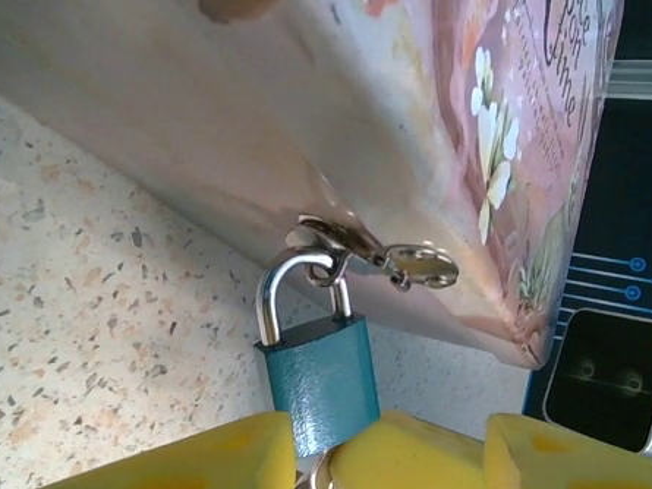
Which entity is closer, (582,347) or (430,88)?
(430,88)

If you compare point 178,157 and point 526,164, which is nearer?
point 178,157

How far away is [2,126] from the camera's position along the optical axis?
0.12 m

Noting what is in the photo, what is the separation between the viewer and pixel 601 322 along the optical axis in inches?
7.42

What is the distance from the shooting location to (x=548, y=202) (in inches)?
6.55

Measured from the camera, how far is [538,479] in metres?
0.07

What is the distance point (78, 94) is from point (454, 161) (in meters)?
0.07

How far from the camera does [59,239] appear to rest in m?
0.13

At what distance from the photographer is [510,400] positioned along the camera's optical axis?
0.56 meters

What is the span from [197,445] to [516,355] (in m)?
0.12

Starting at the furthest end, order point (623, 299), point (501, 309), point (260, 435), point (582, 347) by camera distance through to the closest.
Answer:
point (623, 299), point (582, 347), point (501, 309), point (260, 435)

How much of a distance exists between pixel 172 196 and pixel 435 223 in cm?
7.3

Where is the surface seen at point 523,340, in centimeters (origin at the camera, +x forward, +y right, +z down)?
(16.0, 5.7, 2.8)

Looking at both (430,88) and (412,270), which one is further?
(412,270)

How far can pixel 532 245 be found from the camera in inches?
6.08

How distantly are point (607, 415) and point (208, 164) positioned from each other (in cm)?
14.6

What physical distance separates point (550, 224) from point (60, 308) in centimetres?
13.7

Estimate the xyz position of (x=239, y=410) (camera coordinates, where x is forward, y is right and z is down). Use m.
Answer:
(0.194, -0.028, 0.055)

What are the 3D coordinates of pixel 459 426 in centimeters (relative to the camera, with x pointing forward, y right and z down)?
(41.8, 9.9, 13.5)

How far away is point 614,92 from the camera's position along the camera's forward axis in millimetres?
741

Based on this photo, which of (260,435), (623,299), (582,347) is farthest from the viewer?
(623,299)

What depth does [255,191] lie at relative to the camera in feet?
0.38
